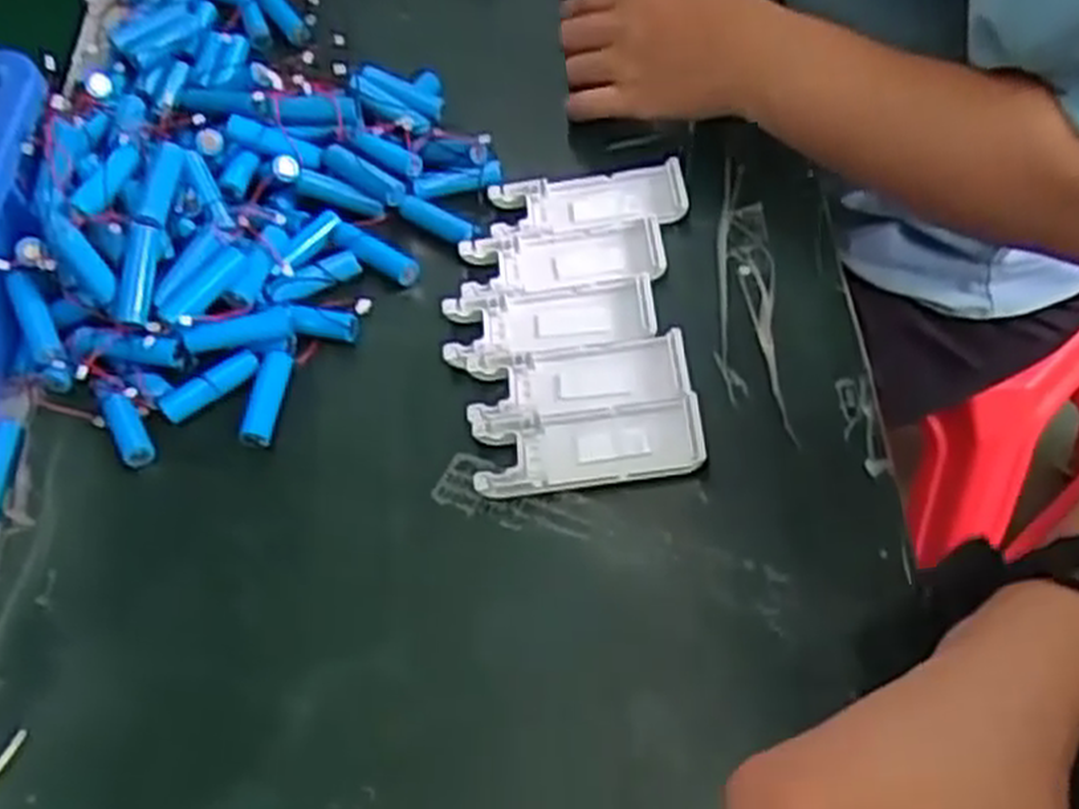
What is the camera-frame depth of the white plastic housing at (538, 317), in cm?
51.1
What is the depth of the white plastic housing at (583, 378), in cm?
49.2
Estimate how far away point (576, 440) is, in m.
0.47
